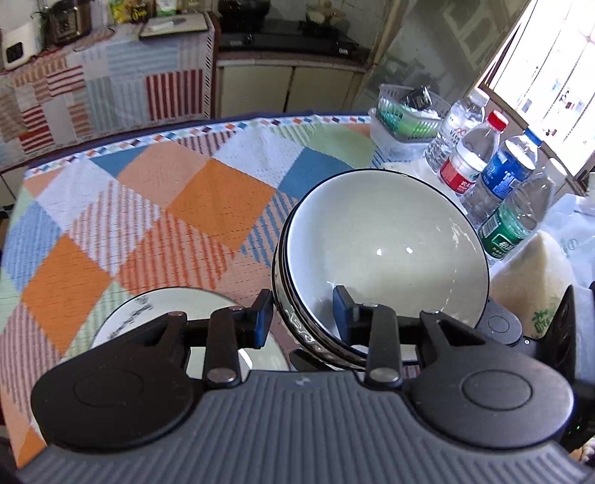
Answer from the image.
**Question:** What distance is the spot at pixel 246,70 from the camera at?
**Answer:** Maybe 105.6 centimetres.

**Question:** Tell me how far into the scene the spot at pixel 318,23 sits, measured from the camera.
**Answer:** Estimated at 112.0 centimetres.

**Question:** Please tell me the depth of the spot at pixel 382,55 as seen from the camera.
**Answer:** Around 97.3 centimetres.

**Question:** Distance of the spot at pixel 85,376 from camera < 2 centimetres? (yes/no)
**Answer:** No

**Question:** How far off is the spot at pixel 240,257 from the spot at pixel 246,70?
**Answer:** 103.8 centimetres or so.

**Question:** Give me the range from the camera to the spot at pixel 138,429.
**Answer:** Looks like 3.8 centimetres.

